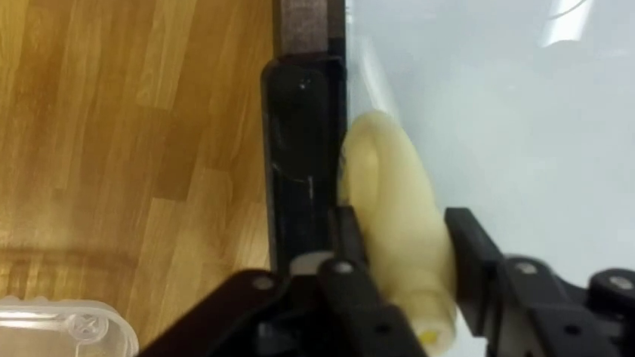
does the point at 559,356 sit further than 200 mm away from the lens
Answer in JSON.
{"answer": false}

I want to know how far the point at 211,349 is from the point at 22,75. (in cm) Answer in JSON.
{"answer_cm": 33.8}

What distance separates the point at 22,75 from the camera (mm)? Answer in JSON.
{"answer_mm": 367}

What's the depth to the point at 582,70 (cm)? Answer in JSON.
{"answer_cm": 23.2}

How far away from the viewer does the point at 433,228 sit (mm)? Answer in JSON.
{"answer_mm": 152}

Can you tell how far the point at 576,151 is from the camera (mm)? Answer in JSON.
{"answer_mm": 245}

